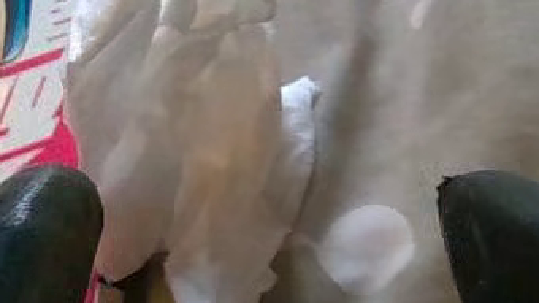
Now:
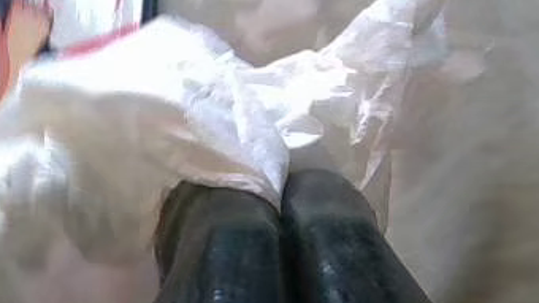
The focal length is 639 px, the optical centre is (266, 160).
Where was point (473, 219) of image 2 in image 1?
[502, 155]
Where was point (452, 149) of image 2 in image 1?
[483, 76]
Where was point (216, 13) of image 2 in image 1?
out of view
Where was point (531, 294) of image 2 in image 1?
out of view
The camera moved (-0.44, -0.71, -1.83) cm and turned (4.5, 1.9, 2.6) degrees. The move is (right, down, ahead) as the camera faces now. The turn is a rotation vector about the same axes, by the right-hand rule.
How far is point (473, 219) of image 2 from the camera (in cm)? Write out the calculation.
In image 1: (502, 155)
Lens distortion: small
Corrected for the turn = (502, 155) rotated by (-4.5, -1.9, -2.6) degrees = (479, 195)
Parallax in y = 195 - 219 = -24 px
Pixels from centre = 195 - 160 = 35 px
Depth = (focal length * move down - pixels from centre * move ahead) / parallax = (639 * (-0.71) - 35 * (-1.83)) / (-24) = (-453.69 - (-64.05)) / (-24) = -389.64 / (-24) = 16.2 cm
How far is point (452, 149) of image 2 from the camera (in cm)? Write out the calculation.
In image 1: (483, 76)
Lens distortion: small
Corrected for the turn = (483, 76) rotated by (-4.5, -1.9, -2.6) degrees = (455, 118)
Parallax in y = 118 - 149 = -31 px
Pixels from centre = 118 - 160 = -42 px
Depth = (focal length * move down - pixels from centre * move ahead) / parallax = (639 * (-0.71) - (-42) * (-1.83)) / (-31) = (-453.69 - 76.86) / (-31) = -530.55 / (-31) = 17.1 cm
